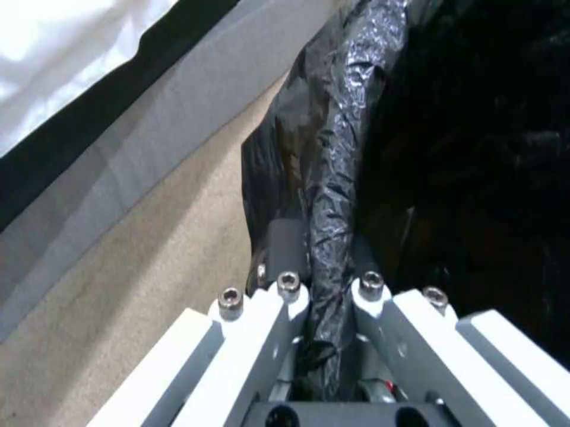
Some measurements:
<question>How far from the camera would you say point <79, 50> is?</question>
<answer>Approximately 12.2 in</answer>
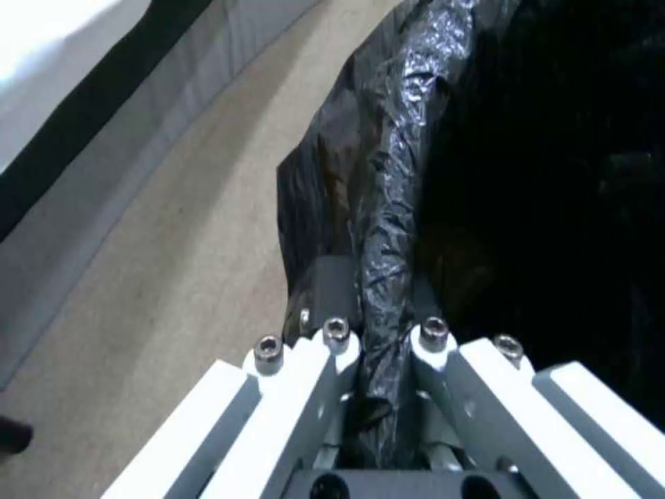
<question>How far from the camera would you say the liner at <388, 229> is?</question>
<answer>Approximately 4.3 in</answer>
